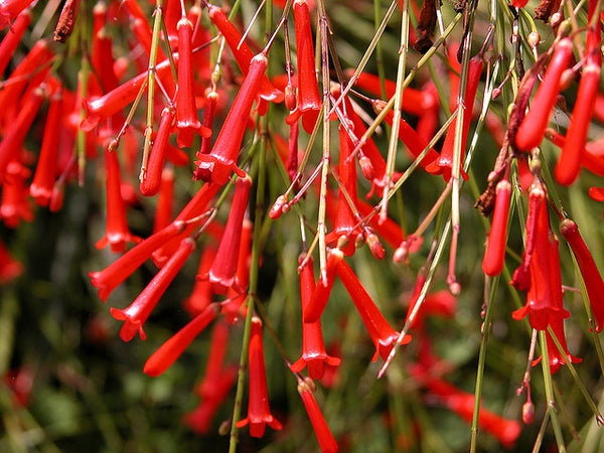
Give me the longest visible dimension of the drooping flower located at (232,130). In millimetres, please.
24 millimeters
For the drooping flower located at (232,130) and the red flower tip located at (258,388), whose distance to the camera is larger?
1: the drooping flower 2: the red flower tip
2
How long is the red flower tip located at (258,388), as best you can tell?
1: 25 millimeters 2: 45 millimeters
1
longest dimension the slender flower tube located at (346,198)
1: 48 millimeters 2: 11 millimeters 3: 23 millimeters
3
